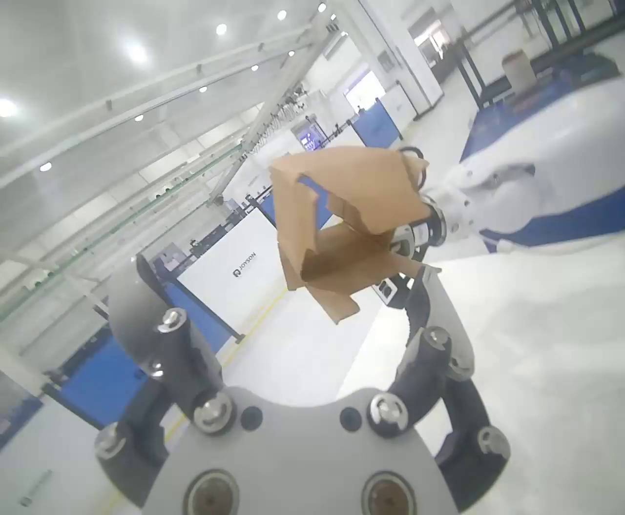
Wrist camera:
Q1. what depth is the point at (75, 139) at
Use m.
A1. 3.40 metres

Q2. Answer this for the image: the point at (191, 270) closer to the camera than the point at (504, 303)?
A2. no

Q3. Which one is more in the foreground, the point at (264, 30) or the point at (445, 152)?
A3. the point at (445, 152)

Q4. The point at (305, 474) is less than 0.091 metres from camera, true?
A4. yes

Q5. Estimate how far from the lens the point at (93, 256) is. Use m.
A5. 4.41 metres

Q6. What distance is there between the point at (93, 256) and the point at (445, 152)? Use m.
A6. 6.37 metres

